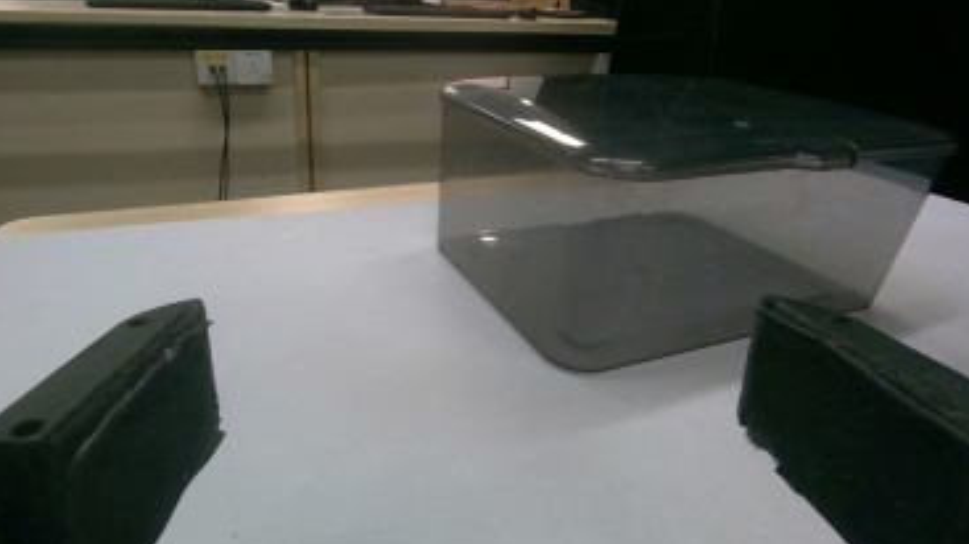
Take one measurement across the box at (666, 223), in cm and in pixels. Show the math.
Physical size ≈ 25.6 cm
Edges: (439, 223), (912, 223)
Apparent size = 912 - 439 = 473 px
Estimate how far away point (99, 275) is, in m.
0.325
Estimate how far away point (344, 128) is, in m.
1.535
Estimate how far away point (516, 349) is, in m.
0.279
